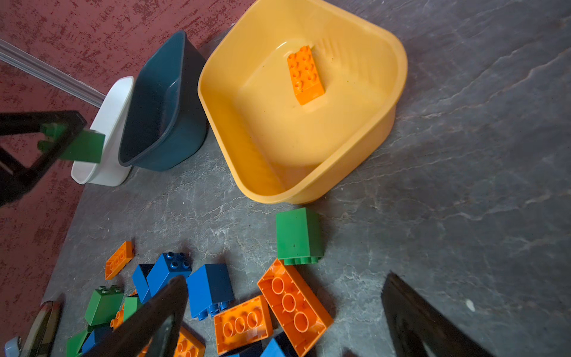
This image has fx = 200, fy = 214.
> To shift the view from the orange lego seen at (304,319) toward the blue lego seen at (211,294), should the camera pan left or right?
left
> Is it untrue that the blue lego seen at (211,294) is not left of the orange lego seen at (304,319)?
yes
